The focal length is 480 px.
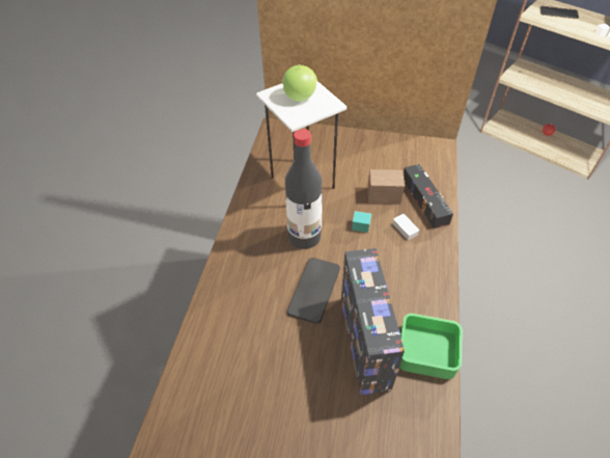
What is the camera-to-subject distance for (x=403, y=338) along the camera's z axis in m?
0.911

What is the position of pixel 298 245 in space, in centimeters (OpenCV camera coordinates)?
(-1.5, 3.8, 109.5)

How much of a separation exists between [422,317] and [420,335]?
1.71 inches

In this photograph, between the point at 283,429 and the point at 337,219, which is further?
the point at 337,219

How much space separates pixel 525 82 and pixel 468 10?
1.331 metres

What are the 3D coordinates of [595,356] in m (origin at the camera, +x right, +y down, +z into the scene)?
(1.060, 0.465, 1.734)

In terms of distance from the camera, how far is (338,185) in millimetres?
1231

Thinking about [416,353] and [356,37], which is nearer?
[416,353]

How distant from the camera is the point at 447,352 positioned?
932 millimetres

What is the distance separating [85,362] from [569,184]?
2.241 metres

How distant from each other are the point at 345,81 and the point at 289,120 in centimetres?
42.3

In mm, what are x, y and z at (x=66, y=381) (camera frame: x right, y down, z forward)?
(-834, 535, 1708)

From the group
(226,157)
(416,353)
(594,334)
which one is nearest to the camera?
(416,353)

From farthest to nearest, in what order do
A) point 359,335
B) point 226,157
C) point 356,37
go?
point 226,157, point 356,37, point 359,335

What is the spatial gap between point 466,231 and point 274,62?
120.6 centimetres

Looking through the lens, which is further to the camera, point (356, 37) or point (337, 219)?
point (356, 37)

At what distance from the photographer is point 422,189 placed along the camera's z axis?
1162 mm

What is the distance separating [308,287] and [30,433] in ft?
3.942

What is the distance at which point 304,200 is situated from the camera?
38.49 inches

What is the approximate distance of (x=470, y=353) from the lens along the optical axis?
5.740ft

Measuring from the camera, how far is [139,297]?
6.312 ft

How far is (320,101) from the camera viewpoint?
1041 mm

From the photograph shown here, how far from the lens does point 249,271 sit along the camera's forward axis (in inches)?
41.91
